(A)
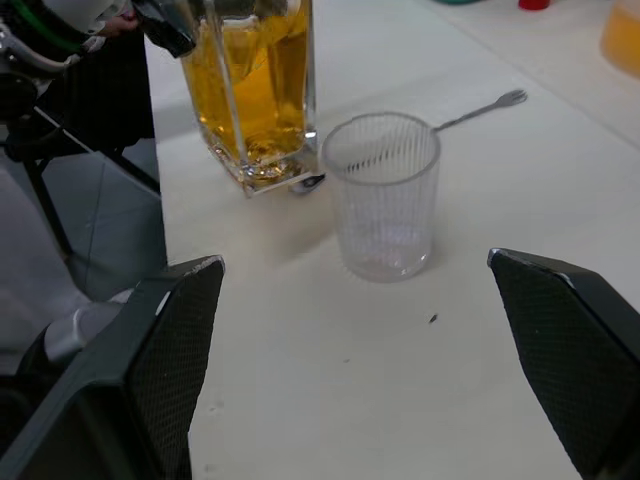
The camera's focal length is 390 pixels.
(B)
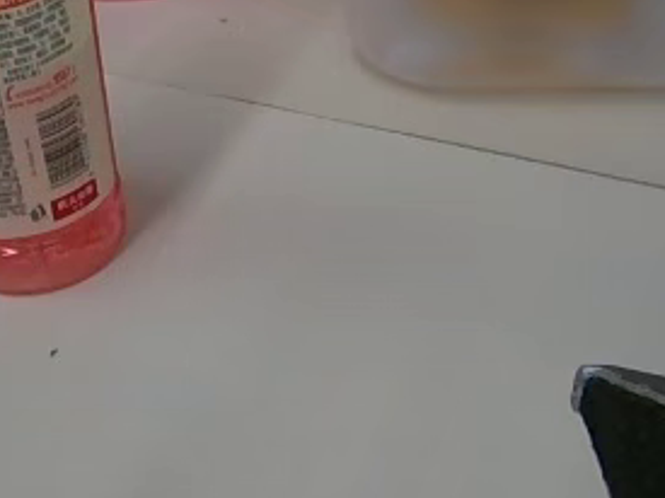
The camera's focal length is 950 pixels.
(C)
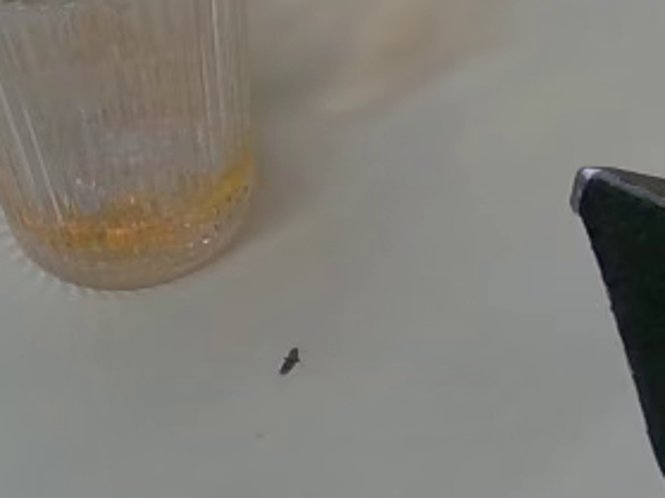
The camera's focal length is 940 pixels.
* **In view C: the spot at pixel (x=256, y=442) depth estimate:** 20.6 cm
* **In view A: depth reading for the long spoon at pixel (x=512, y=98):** 38.7 cm
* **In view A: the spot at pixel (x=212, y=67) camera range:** 20.2 cm
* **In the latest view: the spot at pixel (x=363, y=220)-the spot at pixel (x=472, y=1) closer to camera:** the spot at pixel (x=363, y=220)
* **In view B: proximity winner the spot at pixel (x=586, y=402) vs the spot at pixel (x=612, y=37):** the spot at pixel (x=586, y=402)
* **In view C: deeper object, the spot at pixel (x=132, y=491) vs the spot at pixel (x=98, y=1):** the spot at pixel (x=132, y=491)
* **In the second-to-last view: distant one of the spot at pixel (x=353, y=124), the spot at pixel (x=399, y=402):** the spot at pixel (x=353, y=124)
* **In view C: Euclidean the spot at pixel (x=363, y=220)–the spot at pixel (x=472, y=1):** 9.2 cm
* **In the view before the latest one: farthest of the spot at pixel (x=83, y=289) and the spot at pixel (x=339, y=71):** the spot at pixel (x=339, y=71)
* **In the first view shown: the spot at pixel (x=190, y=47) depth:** 20.5 cm
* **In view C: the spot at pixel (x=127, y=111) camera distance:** 18.0 cm
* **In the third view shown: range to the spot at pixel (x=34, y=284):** 22.6 cm
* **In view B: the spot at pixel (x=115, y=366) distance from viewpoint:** 26.9 cm
